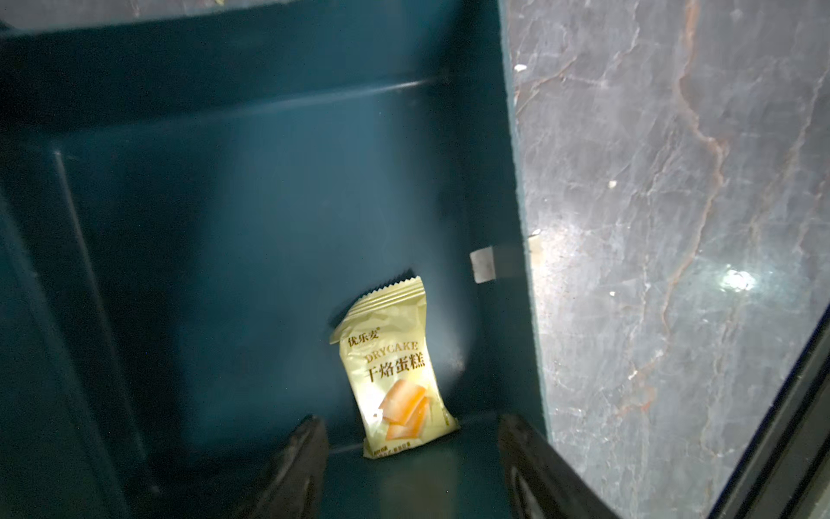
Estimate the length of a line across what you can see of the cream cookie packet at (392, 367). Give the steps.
Real size ~ 8.3 cm
Edges: (370, 292), (416, 447)
Size in the image = sqrt((416 - 370)**2 + (447 - 292)**2) = 162 px
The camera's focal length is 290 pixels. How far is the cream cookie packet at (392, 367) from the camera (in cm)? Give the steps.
Depth = focal length * real size / size in the image = 290 * 8.3 / 162 = 14.9 cm
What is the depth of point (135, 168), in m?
0.14
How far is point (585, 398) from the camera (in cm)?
17.5
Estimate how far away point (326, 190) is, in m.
0.15
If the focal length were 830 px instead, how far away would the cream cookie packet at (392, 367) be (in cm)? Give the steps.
Depth = focal length * real size / size in the image = 830 * 8.3 / 162 = 42.5 cm
